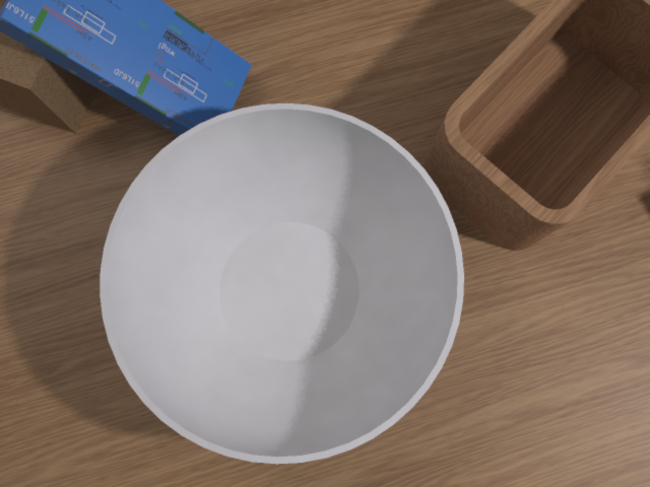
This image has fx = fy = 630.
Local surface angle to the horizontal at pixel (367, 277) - 37°
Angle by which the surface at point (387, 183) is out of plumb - 31°
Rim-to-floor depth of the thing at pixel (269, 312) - 77 mm
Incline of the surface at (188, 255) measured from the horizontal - 42°
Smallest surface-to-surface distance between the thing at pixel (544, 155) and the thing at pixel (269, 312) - 22 mm
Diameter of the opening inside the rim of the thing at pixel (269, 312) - 207 mm
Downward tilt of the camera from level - 78°
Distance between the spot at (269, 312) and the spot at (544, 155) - 231 mm
